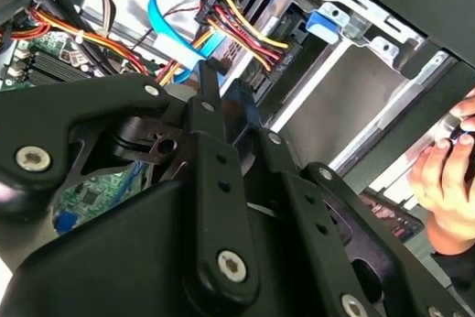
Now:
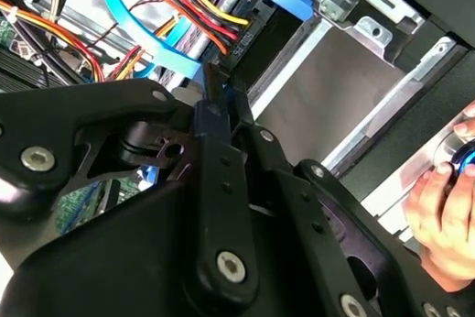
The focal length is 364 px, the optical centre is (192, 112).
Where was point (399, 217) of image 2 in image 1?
[405, 188]
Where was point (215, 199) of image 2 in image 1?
on the gripper
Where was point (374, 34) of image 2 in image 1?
[385, 49]
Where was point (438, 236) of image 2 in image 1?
[442, 202]
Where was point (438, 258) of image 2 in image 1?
[443, 220]
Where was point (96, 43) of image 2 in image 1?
[134, 48]
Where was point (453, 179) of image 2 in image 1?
[451, 151]
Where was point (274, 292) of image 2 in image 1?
on the gripper
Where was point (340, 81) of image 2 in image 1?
[353, 78]
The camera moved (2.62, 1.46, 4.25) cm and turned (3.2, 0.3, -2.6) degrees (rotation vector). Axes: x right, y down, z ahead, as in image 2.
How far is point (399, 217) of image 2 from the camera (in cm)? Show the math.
Same point in image 1: (405, 188)
Lens distortion: small
With the camera's turn undone = (405, 188) rotated by (-3.2, -0.3, 2.6) degrees = (401, 219)
Parallax in x = 401 - 399 = 2 px, too small to triangulate
Estimated depth ~ 40.8 cm
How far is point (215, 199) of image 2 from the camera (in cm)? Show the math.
Same point in image 1: it moves with the camera, so can't triangulate
Estimated depth ~ 7.9 cm
